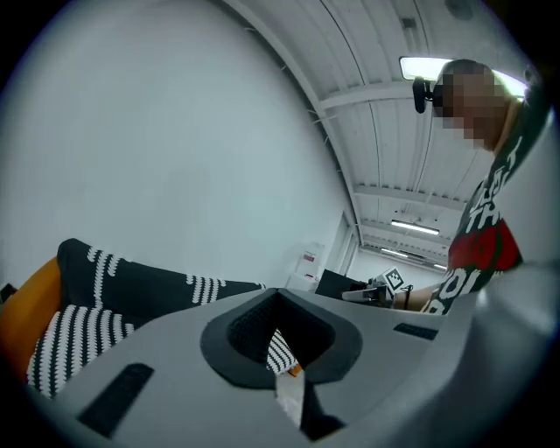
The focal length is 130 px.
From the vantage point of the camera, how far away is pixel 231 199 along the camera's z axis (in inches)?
32.86

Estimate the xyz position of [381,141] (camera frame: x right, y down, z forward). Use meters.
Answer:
(1.324, -1.053, 1.250)

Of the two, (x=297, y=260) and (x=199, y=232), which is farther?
(x=297, y=260)

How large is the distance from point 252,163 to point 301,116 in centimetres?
84.3

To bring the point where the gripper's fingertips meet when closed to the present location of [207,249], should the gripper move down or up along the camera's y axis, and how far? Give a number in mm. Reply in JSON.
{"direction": "down", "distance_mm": 108}

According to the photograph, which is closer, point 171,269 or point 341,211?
point 171,269

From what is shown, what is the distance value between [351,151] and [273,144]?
1356 millimetres

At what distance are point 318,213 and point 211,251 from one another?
137.9 centimetres

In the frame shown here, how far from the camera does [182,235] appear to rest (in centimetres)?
64.8

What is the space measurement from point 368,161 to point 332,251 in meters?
1.88

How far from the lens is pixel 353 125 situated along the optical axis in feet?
4.14

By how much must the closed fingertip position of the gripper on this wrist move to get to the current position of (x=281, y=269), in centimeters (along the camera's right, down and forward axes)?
(3.4, 42.4, 122.6)

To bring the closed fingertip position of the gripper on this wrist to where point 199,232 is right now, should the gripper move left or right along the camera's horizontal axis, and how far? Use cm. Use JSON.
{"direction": "left", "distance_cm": 47.2}

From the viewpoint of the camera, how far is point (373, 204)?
241.3cm

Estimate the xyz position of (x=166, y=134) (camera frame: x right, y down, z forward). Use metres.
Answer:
(-0.559, -0.457, 0.473)

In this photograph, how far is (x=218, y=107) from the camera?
2.032ft

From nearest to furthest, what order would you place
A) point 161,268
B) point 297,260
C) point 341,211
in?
point 161,268 < point 297,260 < point 341,211

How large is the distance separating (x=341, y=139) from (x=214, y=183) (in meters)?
1.75

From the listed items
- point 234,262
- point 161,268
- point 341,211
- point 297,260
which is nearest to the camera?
point 161,268

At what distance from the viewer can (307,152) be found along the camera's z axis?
1307 millimetres

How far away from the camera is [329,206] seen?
1905 mm

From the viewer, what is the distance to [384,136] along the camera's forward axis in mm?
1169

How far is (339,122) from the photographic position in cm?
132.0

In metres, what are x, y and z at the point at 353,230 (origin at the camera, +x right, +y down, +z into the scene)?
(2.110, 0.175, 3.387)

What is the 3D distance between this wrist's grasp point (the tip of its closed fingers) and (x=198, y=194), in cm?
76.2

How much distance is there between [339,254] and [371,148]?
8.661 ft
